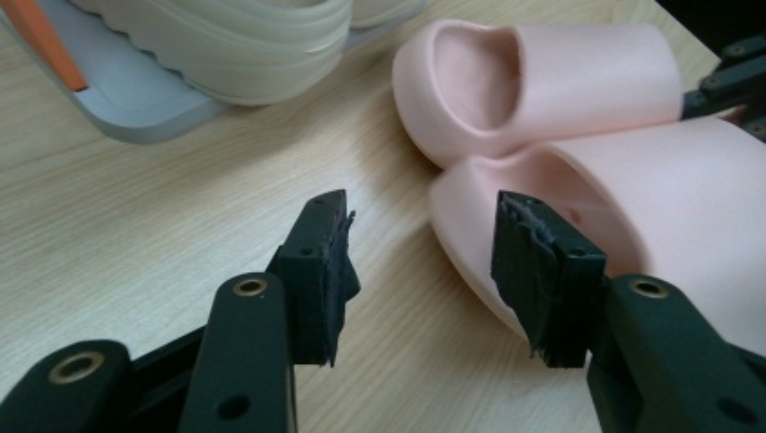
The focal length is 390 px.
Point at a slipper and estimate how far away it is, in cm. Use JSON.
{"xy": [501, 87], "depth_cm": 21.3}
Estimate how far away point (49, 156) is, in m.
0.16
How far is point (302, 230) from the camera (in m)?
0.09
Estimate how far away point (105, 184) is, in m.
0.17
